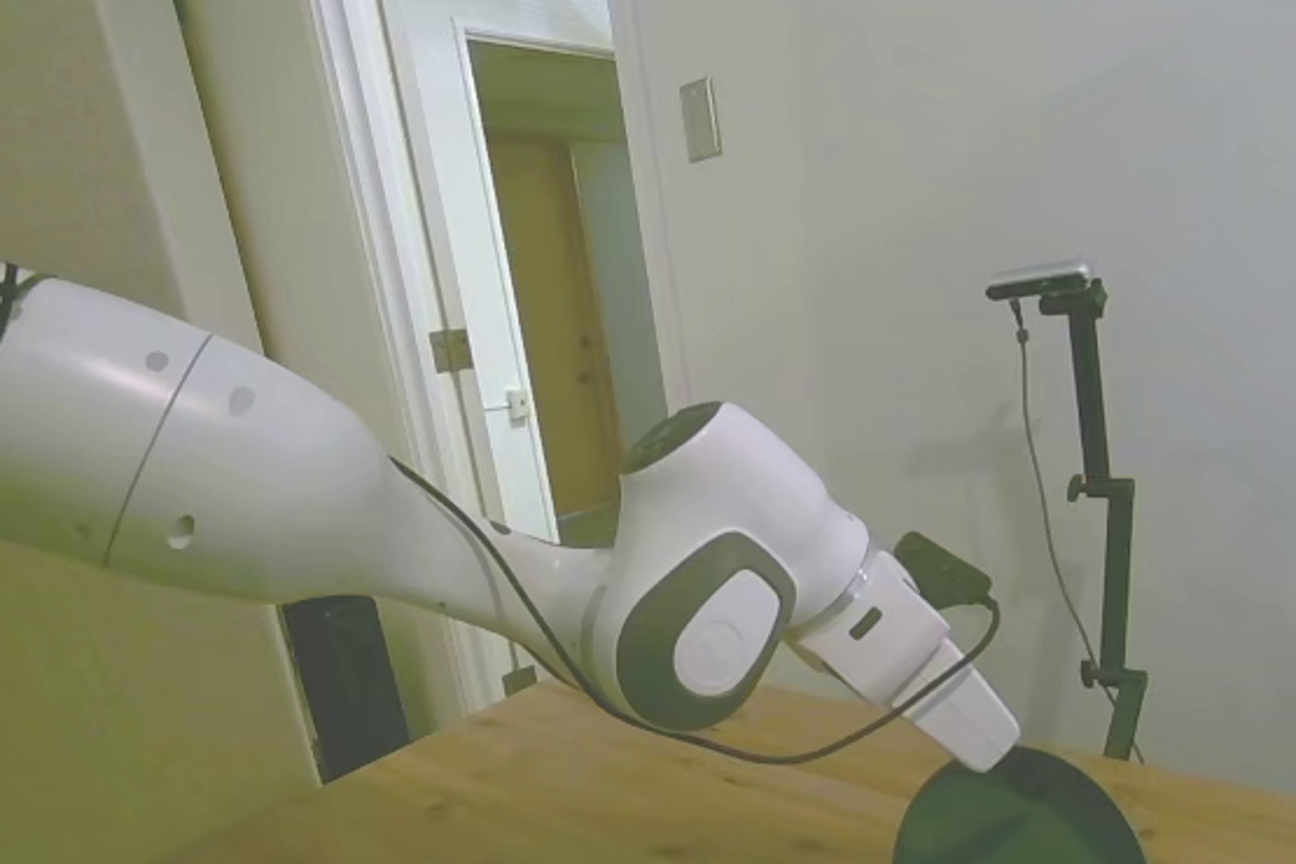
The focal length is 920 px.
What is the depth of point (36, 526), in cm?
35.4
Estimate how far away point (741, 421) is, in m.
0.50
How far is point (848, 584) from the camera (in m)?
0.53
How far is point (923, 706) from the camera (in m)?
0.51
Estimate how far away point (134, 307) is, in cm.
37.1
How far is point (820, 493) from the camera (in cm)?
52.2
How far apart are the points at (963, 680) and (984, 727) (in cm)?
3.1
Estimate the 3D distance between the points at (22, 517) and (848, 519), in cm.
38.8
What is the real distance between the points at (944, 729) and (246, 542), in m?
0.35
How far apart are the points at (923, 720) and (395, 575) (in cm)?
29.8
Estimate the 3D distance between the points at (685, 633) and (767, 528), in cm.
7.7
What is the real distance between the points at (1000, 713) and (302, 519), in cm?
36.7
